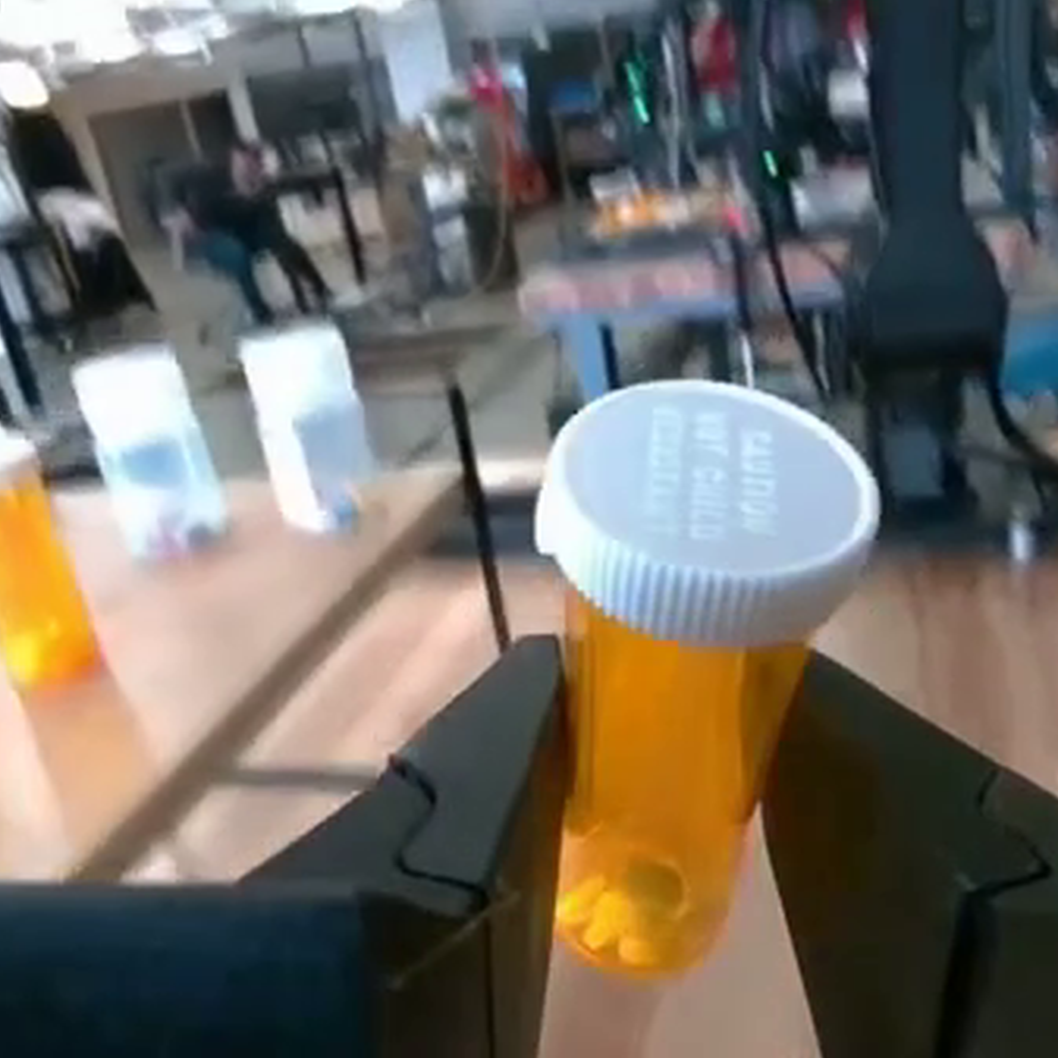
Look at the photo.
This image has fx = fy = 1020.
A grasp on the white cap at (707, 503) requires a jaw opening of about 2.6 cm.
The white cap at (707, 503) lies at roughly 8.0 cm from the camera.
